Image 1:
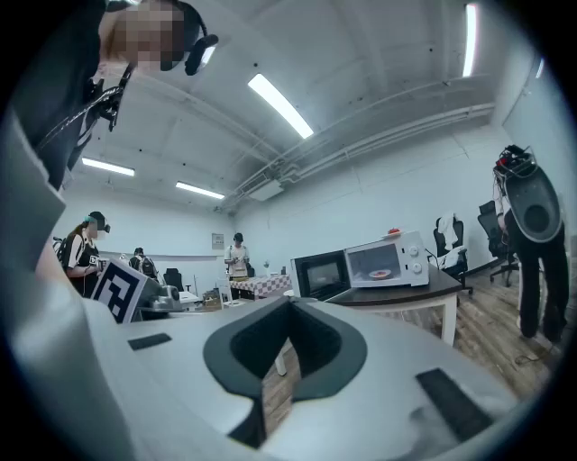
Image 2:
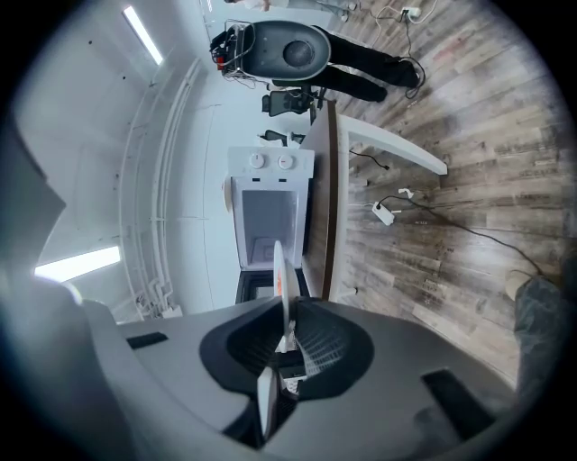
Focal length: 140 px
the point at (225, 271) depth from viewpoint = 2.32 meters
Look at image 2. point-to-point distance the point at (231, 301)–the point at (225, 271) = 0.64 meters
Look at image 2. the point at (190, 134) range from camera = 2.01 meters
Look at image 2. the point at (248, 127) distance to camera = 2.19 meters
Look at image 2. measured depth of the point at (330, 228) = 0.33 meters
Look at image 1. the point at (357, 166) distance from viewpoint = 2.54 meters
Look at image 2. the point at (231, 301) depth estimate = 2.37 meters
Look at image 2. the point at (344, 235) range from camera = 0.36 meters
